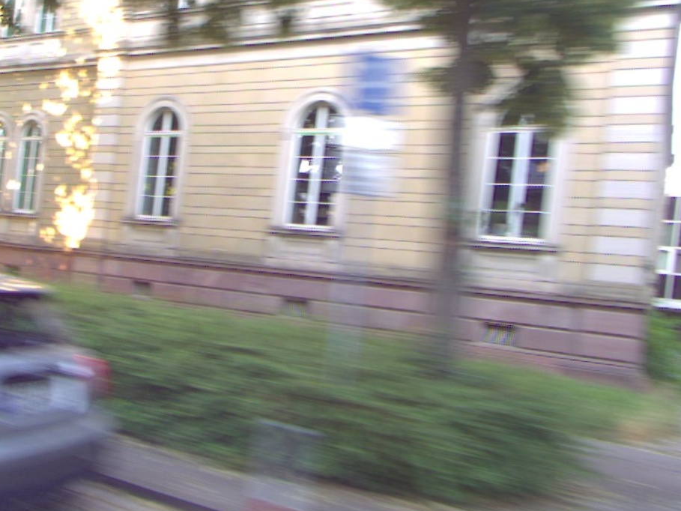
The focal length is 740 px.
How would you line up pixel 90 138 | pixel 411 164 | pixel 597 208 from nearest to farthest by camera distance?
1. pixel 597 208
2. pixel 411 164
3. pixel 90 138

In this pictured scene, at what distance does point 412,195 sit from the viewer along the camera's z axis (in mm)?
19041

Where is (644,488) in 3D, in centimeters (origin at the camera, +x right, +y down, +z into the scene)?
(251, 190, 675)

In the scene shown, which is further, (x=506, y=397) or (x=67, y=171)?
(x=67, y=171)

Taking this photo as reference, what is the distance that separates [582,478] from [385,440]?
200 cm

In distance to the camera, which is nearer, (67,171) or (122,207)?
(122,207)

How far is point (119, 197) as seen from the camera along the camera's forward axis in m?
22.5

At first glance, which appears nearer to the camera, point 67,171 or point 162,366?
point 162,366

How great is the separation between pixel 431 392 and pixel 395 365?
39cm

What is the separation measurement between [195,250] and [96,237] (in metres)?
3.78

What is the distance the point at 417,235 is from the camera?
62.0 feet

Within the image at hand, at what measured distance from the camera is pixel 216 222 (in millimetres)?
21037

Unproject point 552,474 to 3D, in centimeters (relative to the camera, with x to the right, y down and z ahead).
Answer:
(154, 158, 583)

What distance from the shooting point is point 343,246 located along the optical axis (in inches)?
770

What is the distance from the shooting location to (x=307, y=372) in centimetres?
587

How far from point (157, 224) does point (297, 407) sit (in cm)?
1714

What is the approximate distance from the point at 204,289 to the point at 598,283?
392 inches

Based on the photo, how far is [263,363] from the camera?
19.8 feet

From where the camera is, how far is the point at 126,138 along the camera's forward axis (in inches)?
888

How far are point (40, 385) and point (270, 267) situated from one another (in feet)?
53.6

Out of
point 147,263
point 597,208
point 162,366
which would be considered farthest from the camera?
point 147,263

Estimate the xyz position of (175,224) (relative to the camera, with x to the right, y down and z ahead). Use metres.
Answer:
(-4.83, -0.91, 21.37)

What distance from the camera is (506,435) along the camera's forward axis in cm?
586
